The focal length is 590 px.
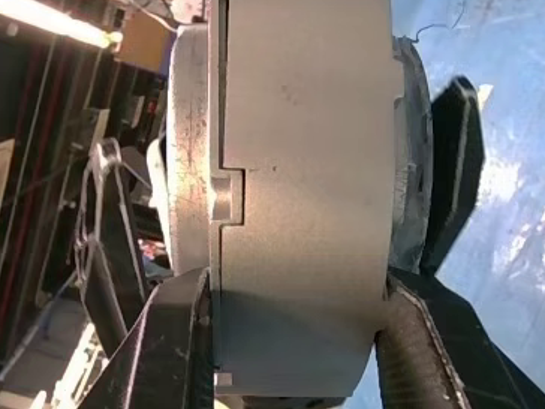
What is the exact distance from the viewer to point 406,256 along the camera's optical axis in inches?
4.14

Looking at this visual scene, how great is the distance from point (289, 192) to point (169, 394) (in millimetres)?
34

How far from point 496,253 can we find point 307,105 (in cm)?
26.3

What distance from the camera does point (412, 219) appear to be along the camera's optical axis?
10.3 centimetres

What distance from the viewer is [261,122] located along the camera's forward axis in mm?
87

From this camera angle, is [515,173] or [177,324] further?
[515,173]

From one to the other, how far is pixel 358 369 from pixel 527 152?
10.53 inches

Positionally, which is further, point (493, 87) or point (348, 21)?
point (493, 87)

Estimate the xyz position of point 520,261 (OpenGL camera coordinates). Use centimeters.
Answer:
(12.1, -2.8, -30.0)

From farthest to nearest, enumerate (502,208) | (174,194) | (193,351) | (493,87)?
(493,87) > (502,208) > (174,194) > (193,351)

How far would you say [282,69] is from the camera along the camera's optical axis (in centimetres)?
8.8

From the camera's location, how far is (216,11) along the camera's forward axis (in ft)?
0.298

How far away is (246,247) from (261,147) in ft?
0.048

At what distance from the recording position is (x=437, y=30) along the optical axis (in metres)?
0.543

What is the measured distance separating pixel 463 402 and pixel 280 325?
0.107ft

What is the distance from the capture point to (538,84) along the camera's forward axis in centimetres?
34.5

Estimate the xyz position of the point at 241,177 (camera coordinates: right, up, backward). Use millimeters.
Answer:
(-4, 4, -86)

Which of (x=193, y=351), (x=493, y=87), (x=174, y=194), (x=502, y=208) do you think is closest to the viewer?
(x=193, y=351)

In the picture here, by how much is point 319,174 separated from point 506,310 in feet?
0.793

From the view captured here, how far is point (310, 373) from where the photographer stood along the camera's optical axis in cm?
9.9

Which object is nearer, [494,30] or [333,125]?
[333,125]

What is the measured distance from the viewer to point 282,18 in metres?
0.090

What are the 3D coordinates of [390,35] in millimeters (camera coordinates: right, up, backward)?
(17, 25, -91)
